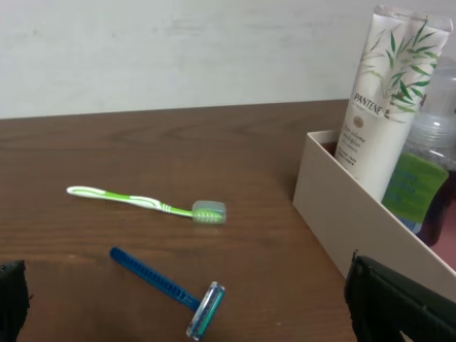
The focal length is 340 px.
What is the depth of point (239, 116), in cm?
58.6
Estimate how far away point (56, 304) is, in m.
0.275
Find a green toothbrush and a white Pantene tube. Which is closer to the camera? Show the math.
Green toothbrush: at (209, 211), depth ≈ 35.5 cm
White Pantene tube: at (408, 34), depth ≈ 23.4 cm
Compare the depths: 23.4 < 35.5
Closer: white Pantene tube
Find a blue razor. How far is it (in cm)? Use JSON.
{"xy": [204, 307], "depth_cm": 25.8}
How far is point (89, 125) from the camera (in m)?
0.562
